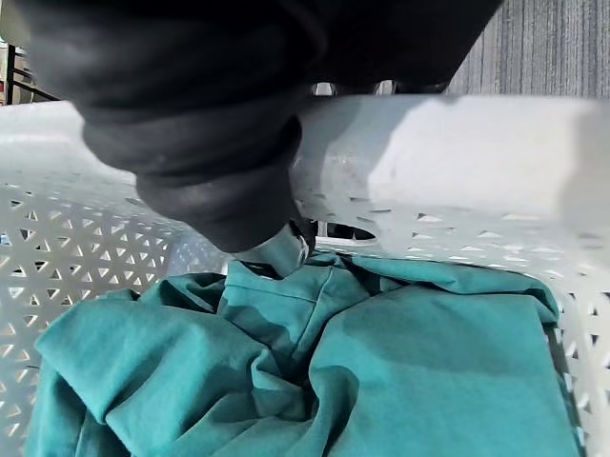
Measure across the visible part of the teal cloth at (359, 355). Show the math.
Actual size ≈ 20.6 cm
Opposite edges: (42, 355), (549, 355)
Size in the image = 549 - 42 = 507 px
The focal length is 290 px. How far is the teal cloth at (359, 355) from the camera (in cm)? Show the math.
Depth = focal length · actual size / size in the image = 290 · 20.6 / 507 = 11.8 cm
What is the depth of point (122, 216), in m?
0.207
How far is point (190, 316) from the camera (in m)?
0.126
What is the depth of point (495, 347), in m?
0.107
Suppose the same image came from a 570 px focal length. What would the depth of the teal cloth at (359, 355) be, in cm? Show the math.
Depth = focal length · actual size / size in the image = 570 · 20.6 / 507 = 23.2 cm
